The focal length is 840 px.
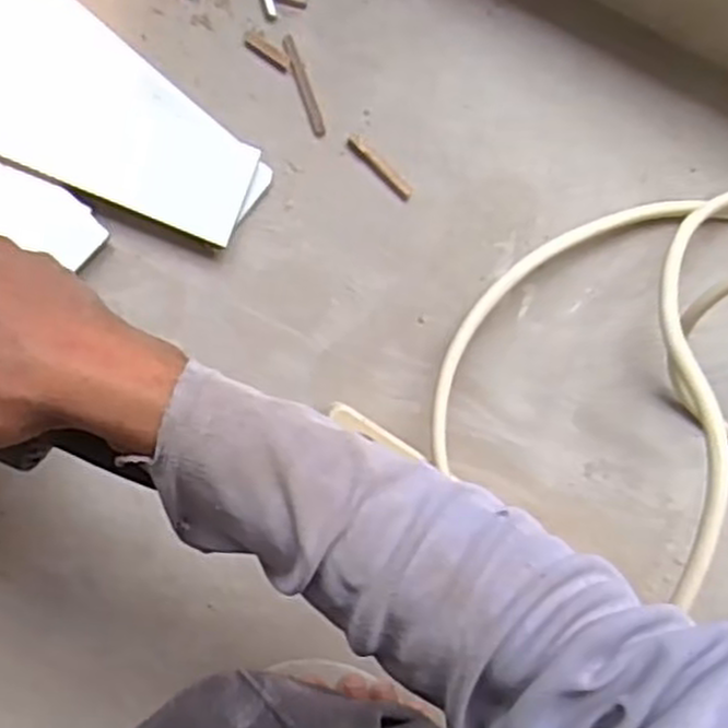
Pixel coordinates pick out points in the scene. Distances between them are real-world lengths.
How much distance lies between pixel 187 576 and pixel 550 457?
23.6cm

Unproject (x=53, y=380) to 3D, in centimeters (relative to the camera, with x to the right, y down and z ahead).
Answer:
(-10.9, 0.6, 28.4)

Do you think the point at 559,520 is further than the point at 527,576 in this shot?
Yes

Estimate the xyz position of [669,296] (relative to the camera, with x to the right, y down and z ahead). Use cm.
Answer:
(15.4, -3.1, 46.0)

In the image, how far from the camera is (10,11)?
48.8 centimetres

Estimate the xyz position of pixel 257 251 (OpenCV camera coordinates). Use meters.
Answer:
(-0.066, -0.065, 0.511)

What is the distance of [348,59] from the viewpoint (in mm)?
520

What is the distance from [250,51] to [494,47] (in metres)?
0.142

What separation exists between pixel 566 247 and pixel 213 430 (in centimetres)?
30.0

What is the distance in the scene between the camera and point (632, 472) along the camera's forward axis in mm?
536

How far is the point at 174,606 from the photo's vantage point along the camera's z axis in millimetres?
502

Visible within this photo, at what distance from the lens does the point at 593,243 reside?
1.737 feet

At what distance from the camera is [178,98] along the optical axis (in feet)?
1.645

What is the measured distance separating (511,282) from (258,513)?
0.863 feet

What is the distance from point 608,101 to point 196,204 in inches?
9.87

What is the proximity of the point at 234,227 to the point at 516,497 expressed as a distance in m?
0.235

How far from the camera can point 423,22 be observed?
1.725 ft

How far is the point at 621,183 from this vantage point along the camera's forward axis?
21.37 inches

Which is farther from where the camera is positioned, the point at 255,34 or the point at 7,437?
the point at 255,34

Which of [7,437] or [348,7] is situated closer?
[7,437]

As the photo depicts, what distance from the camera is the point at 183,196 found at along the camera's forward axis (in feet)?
1.627
